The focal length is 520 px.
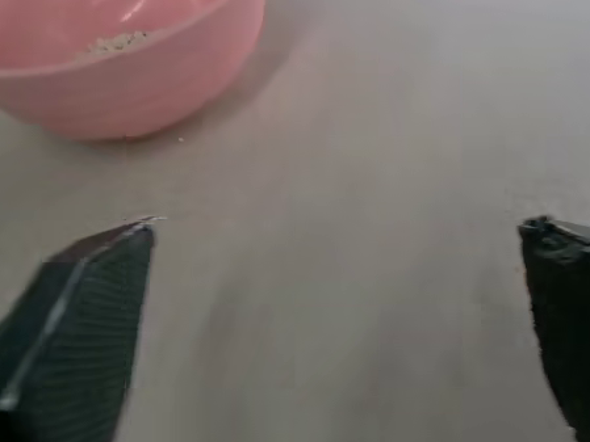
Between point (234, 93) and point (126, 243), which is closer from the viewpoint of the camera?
point (126, 243)

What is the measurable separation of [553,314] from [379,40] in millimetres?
170

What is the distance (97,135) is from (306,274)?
0.104 m

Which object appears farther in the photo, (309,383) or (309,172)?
(309,172)

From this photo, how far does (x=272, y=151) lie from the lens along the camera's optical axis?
0.637ft

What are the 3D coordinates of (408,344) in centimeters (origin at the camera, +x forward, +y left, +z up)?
(13.0, -2.8, -3.0)

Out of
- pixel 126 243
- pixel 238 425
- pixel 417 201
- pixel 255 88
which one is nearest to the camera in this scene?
pixel 126 243

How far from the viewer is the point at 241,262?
16.3 cm

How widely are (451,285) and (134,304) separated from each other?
0.085 meters

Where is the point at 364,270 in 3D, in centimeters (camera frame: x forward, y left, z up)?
(15.1, -2.0, -1.4)

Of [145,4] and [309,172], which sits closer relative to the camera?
[309,172]

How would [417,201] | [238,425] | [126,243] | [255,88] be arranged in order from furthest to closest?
[255,88] > [417,201] > [238,425] > [126,243]

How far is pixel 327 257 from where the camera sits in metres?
0.158

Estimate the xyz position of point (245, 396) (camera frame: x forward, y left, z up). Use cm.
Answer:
(13.1, 1.2, -4.4)

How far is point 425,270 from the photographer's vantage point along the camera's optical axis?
14.5cm

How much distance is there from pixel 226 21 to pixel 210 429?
0.134 metres

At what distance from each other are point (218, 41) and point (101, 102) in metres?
0.047

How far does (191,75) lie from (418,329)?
0.119 meters

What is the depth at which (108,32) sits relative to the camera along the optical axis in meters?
0.254

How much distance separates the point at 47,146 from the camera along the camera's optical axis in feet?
0.728

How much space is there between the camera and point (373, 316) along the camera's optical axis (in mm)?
140

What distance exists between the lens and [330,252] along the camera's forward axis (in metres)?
0.159

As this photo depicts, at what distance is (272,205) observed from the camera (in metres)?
0.177
